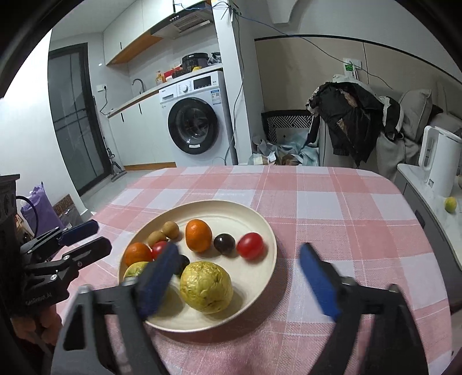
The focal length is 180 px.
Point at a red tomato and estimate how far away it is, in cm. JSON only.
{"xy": [251, 246], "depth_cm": 18.4}
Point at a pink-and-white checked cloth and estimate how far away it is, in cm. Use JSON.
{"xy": [355, 216], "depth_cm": 22.4}
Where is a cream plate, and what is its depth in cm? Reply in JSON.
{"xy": [231, 218], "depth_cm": 25.5}
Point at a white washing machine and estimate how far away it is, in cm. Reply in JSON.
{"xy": [182, 107], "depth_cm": 124.5}
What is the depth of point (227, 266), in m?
0.192
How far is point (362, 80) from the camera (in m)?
1.025
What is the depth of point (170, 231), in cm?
23.3
